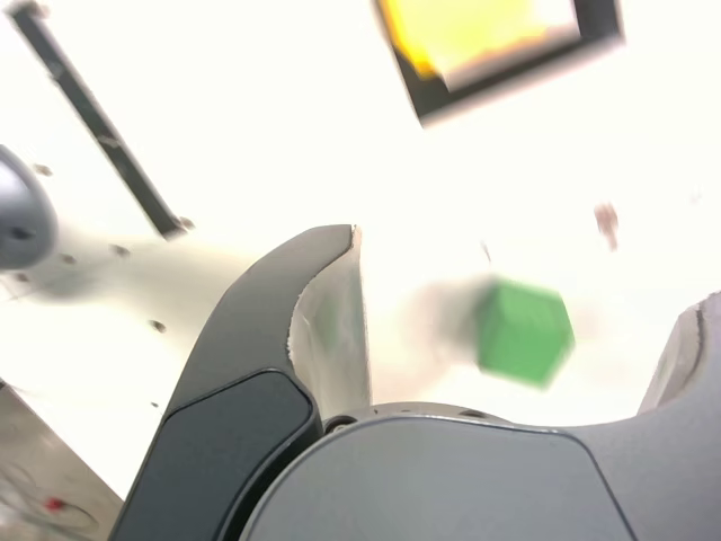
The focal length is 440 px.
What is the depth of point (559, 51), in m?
0.197
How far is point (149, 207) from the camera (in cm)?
29.0
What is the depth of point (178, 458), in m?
0.063
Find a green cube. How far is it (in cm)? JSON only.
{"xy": [521, 331], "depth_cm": 23.0}
